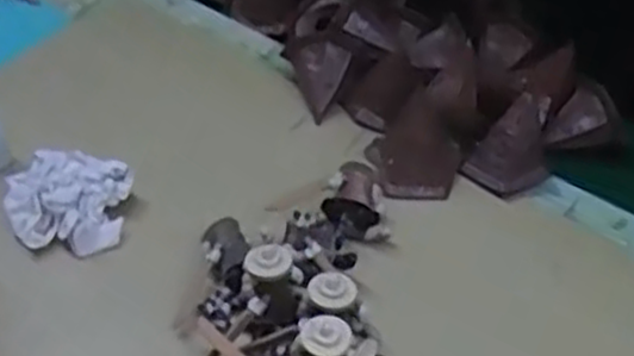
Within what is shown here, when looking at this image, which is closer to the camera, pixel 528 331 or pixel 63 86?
pixel 528 331

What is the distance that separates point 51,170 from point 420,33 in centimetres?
30.6

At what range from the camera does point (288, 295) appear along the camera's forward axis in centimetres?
51.9

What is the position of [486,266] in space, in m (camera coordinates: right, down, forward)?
(0.112, 0.058, 0.588)

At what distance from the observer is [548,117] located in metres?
0.68

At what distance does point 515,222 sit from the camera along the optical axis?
619 mm

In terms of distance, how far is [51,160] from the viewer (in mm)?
607

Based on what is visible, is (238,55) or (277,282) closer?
(277,282)

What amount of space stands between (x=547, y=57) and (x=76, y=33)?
14.66 inches

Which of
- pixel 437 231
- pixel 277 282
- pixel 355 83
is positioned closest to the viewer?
pixel 277 282

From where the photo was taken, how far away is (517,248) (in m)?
0.60

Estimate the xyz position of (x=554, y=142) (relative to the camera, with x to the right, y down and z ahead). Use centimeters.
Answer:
(17.4, -2.6, 65.5)

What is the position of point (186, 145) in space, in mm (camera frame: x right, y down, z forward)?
(-94, -23, 642)

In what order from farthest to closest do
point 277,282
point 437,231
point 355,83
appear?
point 355,83, point 437,231, point 277,282

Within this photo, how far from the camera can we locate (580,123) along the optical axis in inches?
26.30

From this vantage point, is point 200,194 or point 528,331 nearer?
point 528,331

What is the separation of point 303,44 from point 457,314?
25.3 cm

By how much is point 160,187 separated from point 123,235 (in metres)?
0.05

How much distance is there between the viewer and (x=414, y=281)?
0.56m

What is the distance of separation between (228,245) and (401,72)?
0.21 meters

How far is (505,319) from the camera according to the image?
0.56 m

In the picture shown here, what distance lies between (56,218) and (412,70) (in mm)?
287

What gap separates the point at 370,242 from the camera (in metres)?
0.58
